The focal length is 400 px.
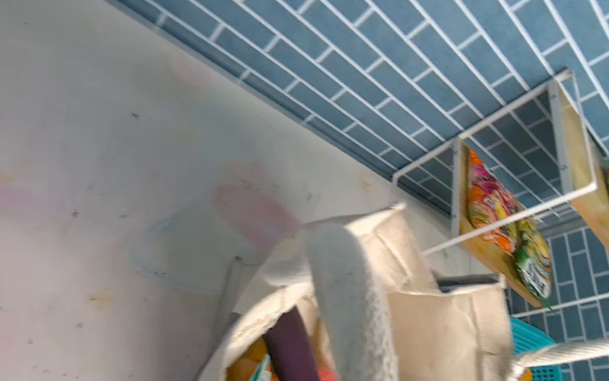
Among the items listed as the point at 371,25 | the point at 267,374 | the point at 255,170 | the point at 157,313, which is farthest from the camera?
the point at 255,170

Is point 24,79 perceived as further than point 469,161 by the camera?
No

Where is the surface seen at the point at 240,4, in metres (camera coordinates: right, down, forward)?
(-0.075, -0.218, 0.563)

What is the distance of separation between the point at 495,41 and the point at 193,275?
1.645ft

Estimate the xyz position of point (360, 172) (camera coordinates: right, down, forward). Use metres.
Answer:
(0.111, -0.028, 0.767)

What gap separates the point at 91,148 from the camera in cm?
49.1

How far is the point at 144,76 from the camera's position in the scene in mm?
564

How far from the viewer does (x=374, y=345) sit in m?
0.083

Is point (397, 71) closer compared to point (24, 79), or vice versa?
point (24, 79)

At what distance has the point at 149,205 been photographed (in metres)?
0.503

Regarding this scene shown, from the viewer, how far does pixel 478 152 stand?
74.9cm

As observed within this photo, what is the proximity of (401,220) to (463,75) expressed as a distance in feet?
1.310

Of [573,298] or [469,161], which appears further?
[573,298]

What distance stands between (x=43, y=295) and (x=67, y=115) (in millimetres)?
183

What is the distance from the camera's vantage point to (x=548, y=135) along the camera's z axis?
0.689 meters

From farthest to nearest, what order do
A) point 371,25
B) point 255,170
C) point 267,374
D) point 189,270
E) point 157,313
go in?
point 255,170 → point 371,25 → point 189,270 → point 157,313 → point 267,374

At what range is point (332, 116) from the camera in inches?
28.38

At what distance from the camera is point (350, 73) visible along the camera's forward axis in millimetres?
635

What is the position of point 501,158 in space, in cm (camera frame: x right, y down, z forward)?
(39.8, -5.9, 75.9)

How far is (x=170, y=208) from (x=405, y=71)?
382 millimetres

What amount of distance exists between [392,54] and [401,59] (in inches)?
0.64

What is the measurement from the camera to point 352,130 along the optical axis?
74.8 cm

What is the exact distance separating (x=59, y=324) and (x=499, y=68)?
2.058 feet
